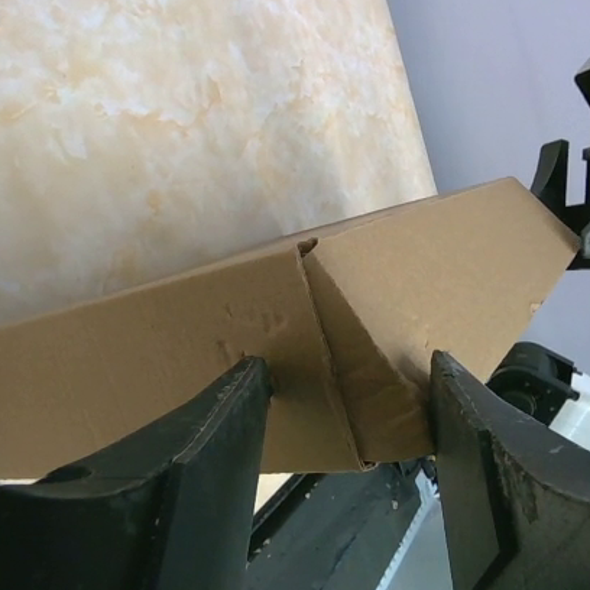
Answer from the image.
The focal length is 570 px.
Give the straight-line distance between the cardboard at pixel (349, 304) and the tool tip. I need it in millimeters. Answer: 22 millimeters.
